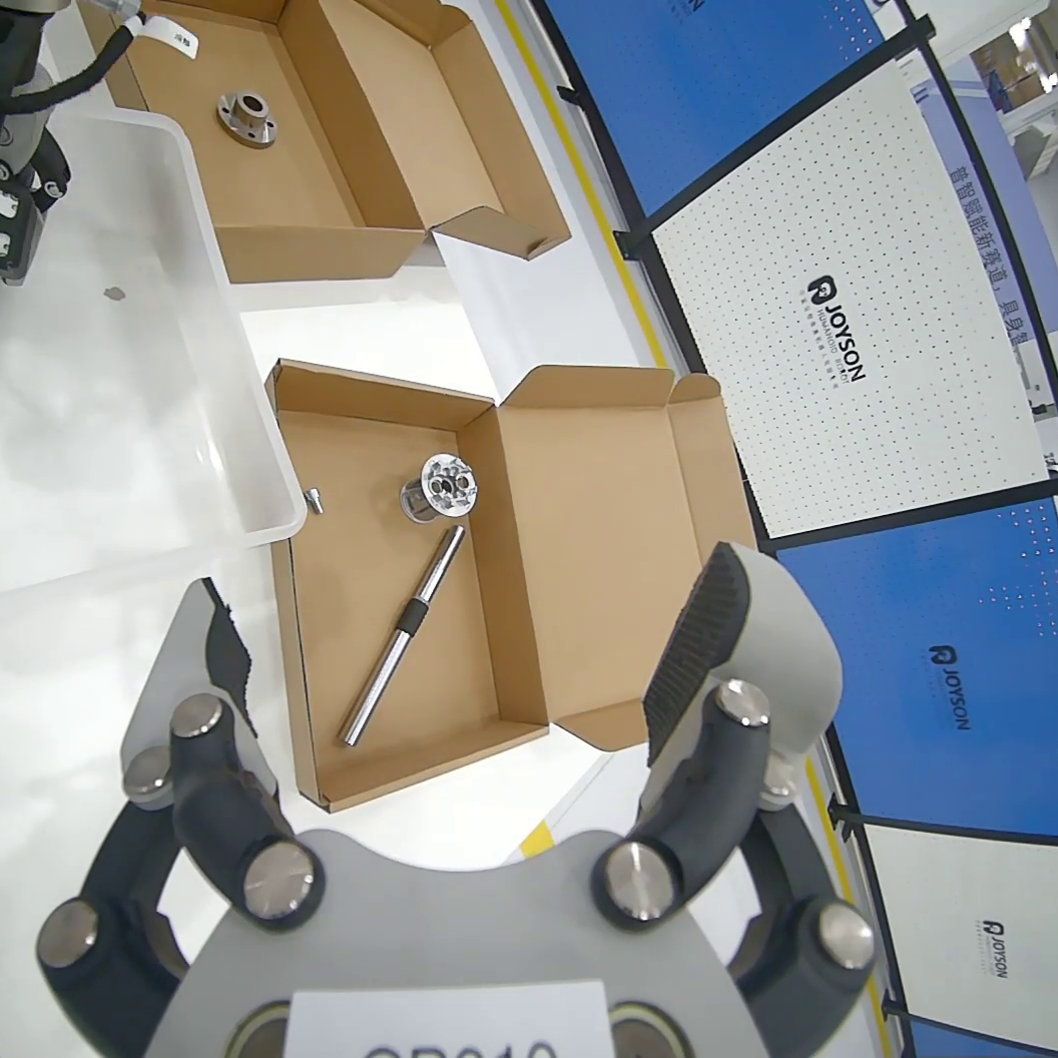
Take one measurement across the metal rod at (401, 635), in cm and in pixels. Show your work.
True size ≈ 21.2 cm
Edge pixels: (344, 743), (461, 525)
Size in pixels = √((461 - 344)² + (743 - 525)²) = 247 px
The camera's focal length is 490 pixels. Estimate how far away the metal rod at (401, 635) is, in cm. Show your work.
Depth = focal length × true size / size in pixels = 490 × 21.2 / 247 = 42.1 cm
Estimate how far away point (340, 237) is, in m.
0.409
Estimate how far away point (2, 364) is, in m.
0.297
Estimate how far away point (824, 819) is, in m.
2.136
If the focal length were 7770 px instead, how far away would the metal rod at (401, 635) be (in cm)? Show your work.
Depth = focal length × true size / size in pixels = 7770 × 21.2 / 247 = 666.9 cm
